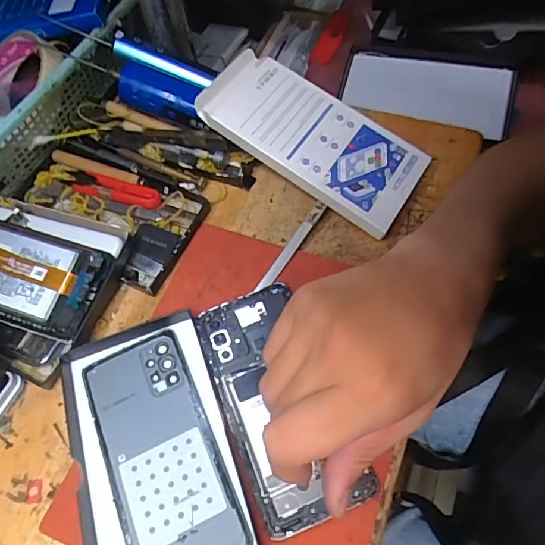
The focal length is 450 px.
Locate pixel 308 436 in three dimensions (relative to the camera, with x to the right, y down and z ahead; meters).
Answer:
(0.015, 0.068, 0.188)

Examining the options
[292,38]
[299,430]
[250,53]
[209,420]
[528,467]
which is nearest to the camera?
[299,430]

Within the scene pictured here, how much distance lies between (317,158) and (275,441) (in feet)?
0.826

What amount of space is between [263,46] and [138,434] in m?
0.512

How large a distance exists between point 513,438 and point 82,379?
0.353 metres

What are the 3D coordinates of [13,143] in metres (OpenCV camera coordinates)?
(-0.228, -0.113, 0.397)

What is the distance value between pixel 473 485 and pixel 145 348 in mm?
317

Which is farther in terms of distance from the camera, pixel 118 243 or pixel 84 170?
pixel 84 170

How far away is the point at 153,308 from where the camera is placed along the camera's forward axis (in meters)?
0.370

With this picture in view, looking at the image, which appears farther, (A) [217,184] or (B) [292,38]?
(B) [292,38]

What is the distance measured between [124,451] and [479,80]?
1.571 feet

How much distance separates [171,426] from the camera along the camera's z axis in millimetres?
318

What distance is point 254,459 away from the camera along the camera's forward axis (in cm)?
30.0

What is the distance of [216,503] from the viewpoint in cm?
29.3

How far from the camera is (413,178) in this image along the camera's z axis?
383mm

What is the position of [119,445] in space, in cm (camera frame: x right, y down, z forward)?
(-10.6, 12.1, 31.5)

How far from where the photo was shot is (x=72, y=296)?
0.343 metres

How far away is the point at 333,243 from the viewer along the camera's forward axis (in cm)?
38.4

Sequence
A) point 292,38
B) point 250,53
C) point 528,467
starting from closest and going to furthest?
point 528,467 < point 250,53 < point 292,38

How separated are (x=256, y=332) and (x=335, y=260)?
92 millimetres

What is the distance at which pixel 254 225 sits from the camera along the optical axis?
15.67 inches

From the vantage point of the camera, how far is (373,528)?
28.4cm

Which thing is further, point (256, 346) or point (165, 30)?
point (165, 30)
